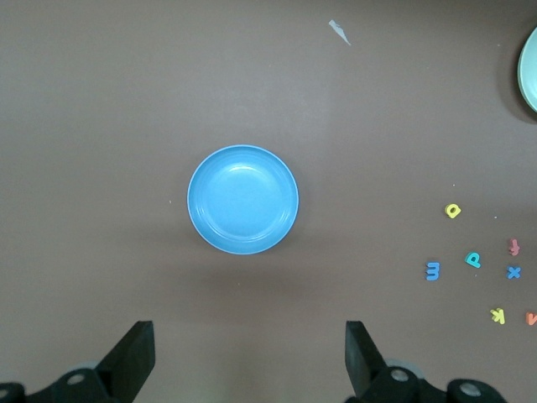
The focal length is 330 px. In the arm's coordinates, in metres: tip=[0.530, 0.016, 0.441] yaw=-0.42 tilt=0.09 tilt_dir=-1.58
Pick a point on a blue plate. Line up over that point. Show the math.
Blue plate: at (243, 192)
Spot straight below the gripper: (256, 197)
Offset right in the picture ≈ -0.023 m
Offset up in the picture ≈ 0.010 m
Picture right, in the arm's axes = (cos(yaw), sin(yaw)) = (cos(-0.42), sin(-0.42)) = (0.913, -0.408)
Picture up, in the arm's axes = (-sin(yaw), cos(yaw)) = (0.408, 0.913)
Move = offset right × picture right + offset up × picture up = -0.023 × (0.913, -0.408) + 0.010 × (0.408, 0.913) = (-0.017, 0.019) m
New position = tip + move = (0.530, 0.016) + (-0.017, 0.019) = (0.513, 0.035) m
Distance to move = √((-0.017)² + 0.019²) = 0.025 m
Already lined up (within 0.02 m)? 0.025 ≥ 0.02, so no
